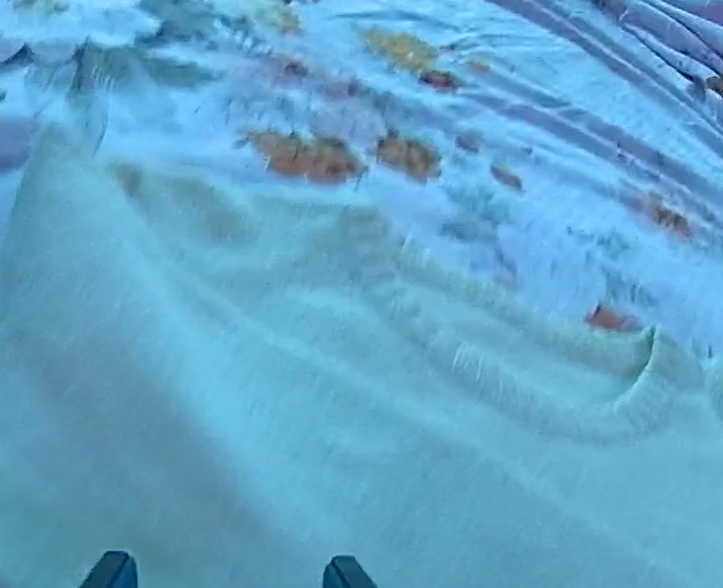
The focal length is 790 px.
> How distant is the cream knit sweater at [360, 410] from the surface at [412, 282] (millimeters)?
79 mm
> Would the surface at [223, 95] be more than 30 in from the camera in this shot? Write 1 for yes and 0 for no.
0
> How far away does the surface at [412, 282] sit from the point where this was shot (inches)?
12.4 in
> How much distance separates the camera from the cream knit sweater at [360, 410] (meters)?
0.252 m
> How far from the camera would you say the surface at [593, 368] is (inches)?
13.3 in
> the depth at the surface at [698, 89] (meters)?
0.838 m
